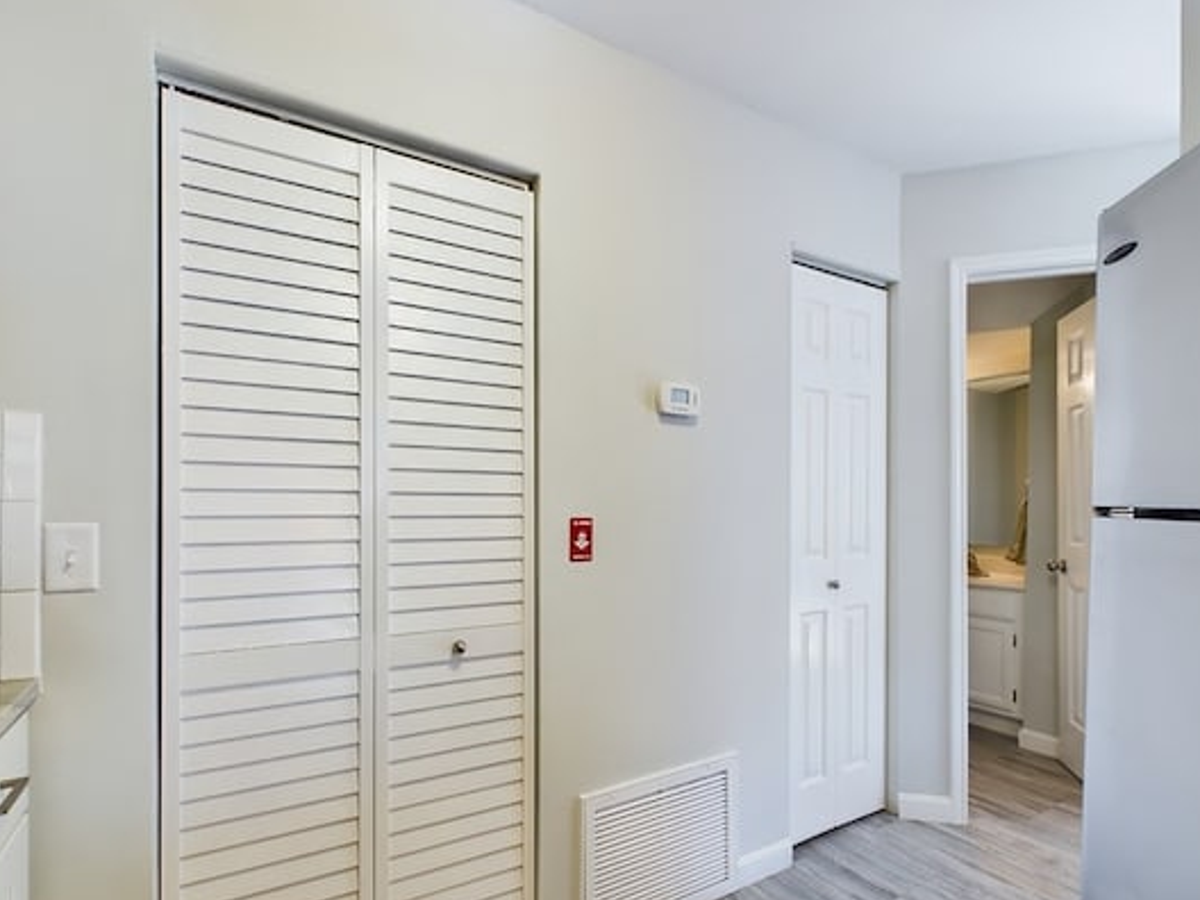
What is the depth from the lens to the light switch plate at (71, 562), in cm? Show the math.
Opposite edges: (72, 522), (72, 592)
True span across the view ≈ 13.5 cm
Apparent span = 592 - 522 = 70 px
Focal length ≈ 670 px
Distance = focal length * true span / apparent span = 670 * 13.5 / 70 = 129.2 cm
